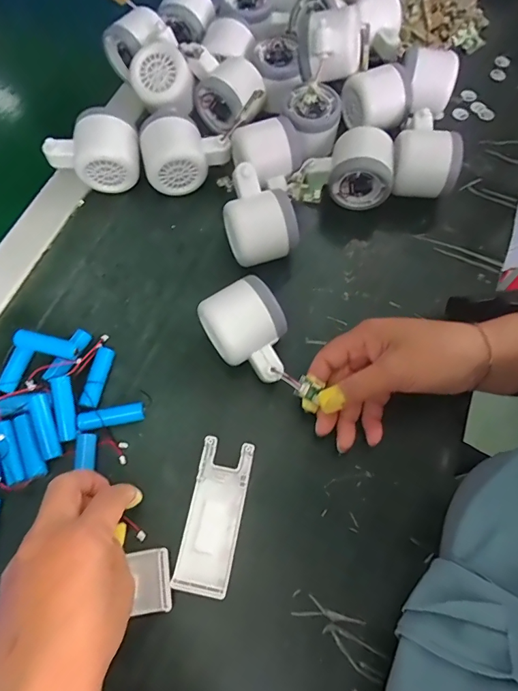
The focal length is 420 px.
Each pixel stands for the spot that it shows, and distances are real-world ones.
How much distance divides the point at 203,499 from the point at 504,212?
0.398 m

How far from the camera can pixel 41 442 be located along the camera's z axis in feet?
1.067

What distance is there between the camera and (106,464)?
0.328 metres

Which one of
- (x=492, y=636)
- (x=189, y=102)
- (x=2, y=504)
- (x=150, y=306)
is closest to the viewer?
(x=492, y=636)

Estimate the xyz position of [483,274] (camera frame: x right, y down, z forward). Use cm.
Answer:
(21.2, -6.7, 39.7)

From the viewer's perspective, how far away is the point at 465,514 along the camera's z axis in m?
0.300

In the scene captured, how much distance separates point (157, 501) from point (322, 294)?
8.90 inches

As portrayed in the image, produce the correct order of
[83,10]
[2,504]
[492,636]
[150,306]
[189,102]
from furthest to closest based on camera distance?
[83,10] > [189,102] > [150,306] > [2,504] > [492,636]

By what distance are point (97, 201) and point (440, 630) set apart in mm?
444

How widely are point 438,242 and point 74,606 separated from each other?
0.403 meters

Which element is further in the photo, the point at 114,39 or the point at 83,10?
the point at 83,10

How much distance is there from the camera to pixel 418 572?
30.4 centimetres

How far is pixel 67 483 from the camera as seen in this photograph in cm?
27.5

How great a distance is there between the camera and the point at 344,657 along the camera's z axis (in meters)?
0.287

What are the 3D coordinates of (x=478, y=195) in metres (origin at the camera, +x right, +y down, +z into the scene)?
(0.225, -0.154, 0.431)

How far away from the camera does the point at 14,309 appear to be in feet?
1.240

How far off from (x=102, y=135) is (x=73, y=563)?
1.146 ft

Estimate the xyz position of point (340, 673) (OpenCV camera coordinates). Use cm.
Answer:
(5.5, 22.2, 28.4)

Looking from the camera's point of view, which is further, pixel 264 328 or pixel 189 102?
pixel 189 102

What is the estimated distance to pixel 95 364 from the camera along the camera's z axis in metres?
0.349

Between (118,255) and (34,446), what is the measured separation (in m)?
0.185

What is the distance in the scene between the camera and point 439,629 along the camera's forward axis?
246mm

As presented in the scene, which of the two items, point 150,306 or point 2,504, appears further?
point 150,306
